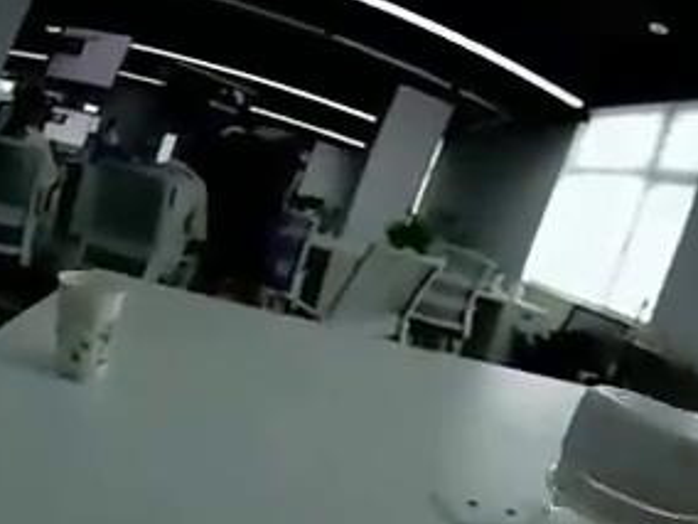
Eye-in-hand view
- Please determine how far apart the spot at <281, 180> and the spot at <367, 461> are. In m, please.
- 2.13 m
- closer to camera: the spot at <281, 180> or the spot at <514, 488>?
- The spot at <514, 488>
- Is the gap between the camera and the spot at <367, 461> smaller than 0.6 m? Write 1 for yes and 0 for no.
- 1
